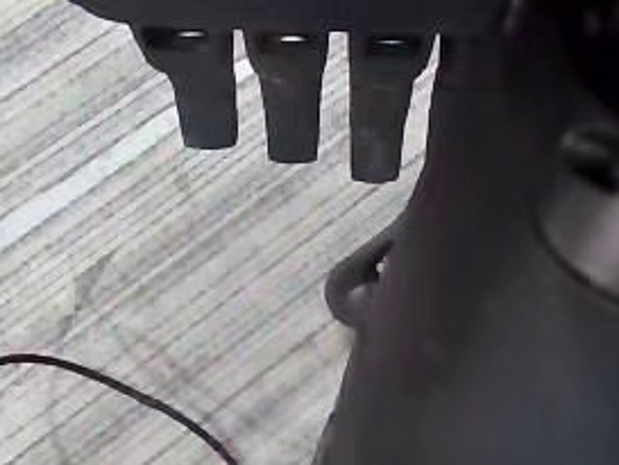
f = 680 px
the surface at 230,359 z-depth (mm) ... 569
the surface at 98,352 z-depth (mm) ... 576
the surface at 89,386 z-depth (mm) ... 578
